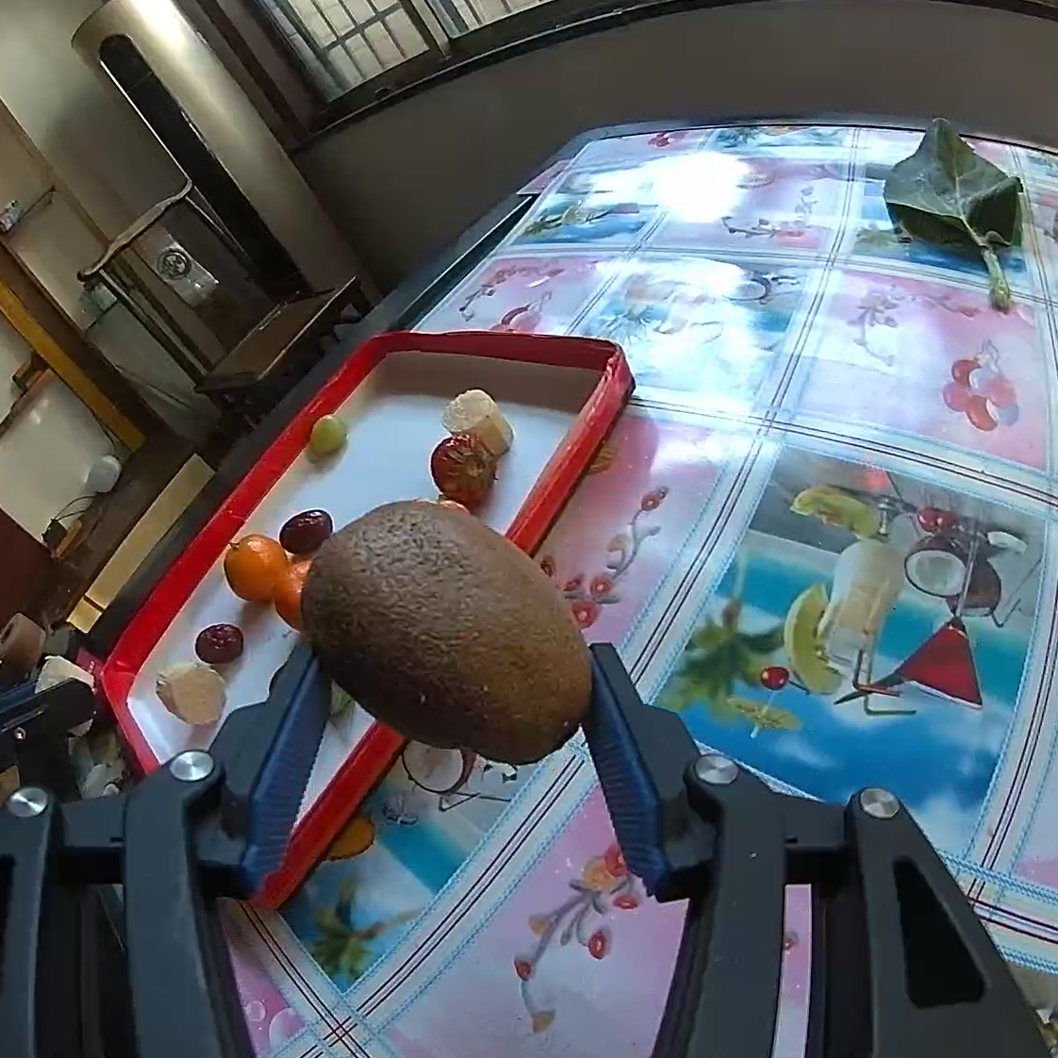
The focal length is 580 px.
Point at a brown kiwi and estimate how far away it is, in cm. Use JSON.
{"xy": [446, 629], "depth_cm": 10.0}
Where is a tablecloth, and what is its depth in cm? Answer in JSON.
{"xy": [883, 476], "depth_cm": 17.9}
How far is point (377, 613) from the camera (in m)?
0.10
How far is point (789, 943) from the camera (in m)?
0.11
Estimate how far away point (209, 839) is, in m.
0.07
